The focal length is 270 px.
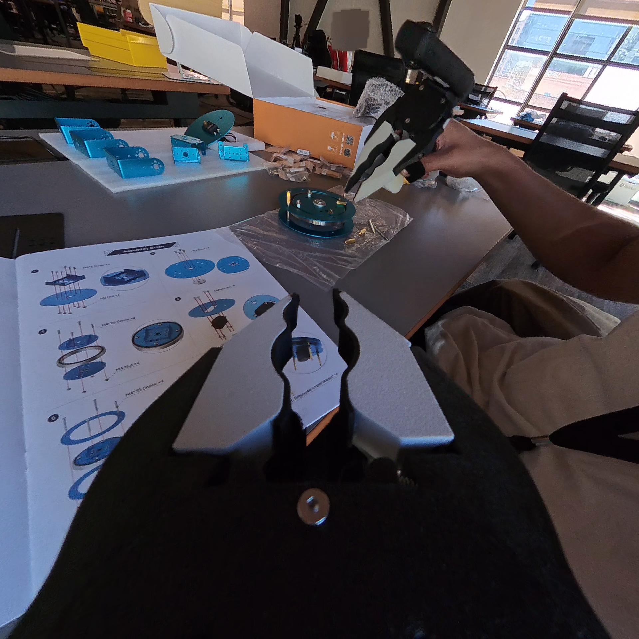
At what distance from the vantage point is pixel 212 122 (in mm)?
574

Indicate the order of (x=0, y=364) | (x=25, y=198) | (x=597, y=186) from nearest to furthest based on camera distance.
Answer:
(x=0, y=364)
(x=25, y=198)
(x=597, y=186)

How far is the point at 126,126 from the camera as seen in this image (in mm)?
1551

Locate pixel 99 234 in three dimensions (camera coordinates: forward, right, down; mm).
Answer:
(309, -253, -98)

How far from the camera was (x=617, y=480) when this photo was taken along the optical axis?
0.192 m

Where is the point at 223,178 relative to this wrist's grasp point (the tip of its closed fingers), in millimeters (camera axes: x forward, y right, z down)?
(329, -173, -239)

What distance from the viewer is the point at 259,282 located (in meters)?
0.294

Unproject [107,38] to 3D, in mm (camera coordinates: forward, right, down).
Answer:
(1161, -918, -1218)

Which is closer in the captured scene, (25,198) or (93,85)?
(25,198)

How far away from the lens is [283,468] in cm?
17.2

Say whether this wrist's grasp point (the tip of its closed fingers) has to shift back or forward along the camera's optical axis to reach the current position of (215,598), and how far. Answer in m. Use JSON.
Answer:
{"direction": "back", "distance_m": 0.113}

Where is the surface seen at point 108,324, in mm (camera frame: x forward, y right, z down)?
(221, -174, 4)

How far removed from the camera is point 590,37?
3.879 metres

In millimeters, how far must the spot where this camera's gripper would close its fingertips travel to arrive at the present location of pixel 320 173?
526

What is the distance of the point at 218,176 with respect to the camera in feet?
1.591

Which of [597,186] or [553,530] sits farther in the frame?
[597,186]

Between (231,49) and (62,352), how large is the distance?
2.457ft

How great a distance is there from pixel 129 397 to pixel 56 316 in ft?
0.348

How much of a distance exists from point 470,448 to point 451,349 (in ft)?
1.162

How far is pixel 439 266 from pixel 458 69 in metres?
0.224

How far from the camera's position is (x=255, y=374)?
0.083 metres

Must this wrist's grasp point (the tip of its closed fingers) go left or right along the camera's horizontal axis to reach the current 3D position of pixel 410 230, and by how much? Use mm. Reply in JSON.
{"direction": "right", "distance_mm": 154}

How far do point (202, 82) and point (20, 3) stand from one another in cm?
639.0

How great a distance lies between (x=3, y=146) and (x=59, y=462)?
58.0cm

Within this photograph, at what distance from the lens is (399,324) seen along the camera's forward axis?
28.3 centimetres

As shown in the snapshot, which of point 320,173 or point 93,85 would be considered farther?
point 93,85

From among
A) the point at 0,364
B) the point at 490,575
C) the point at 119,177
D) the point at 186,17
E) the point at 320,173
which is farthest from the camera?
the point at 186,17
